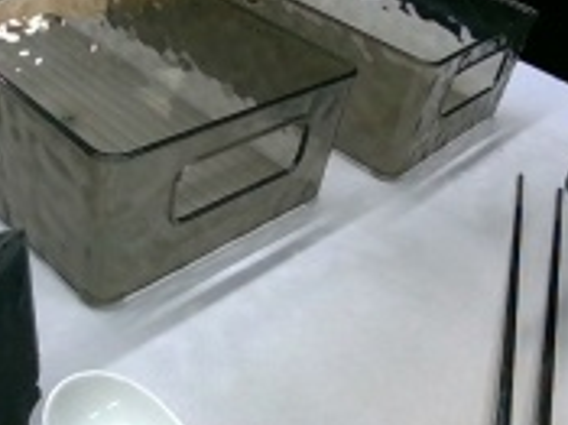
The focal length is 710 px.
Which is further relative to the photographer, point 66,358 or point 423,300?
point 423,300

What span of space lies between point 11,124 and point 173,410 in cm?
12.9

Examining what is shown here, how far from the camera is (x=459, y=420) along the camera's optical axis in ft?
0.92

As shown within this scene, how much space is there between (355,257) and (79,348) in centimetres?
14.2

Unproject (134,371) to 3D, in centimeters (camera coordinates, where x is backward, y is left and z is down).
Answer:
(-26.6, 5.7, 6.0)

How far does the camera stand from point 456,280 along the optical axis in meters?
0.35

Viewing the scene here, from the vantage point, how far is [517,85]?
0.56 m

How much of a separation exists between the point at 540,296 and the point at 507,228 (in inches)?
2.15

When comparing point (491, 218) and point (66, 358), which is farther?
point (491, 218)

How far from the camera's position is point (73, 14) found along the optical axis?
1.590ft

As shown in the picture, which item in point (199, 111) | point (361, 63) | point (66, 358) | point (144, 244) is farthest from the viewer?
point (199, 111)

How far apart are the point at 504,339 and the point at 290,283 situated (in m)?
0.10

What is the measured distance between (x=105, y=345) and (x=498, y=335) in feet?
0.57

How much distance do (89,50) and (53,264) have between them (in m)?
0.21

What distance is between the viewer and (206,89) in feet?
1.37

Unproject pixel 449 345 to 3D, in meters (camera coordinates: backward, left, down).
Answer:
(-0.313, -0.073, 0.059)

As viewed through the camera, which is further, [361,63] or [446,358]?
[361,63]

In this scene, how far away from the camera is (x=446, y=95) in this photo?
40.4cm

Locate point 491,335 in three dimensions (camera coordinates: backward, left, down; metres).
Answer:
(-0.323, -0.094, 0.056)

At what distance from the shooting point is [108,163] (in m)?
0.24

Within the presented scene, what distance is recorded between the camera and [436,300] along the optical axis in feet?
1.10

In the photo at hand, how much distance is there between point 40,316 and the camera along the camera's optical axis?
10.92 inches

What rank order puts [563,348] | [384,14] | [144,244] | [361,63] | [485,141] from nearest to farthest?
1. [144,244]
2. [563,348]
3. [361,63]
4. [485,141]
5. [384,14]
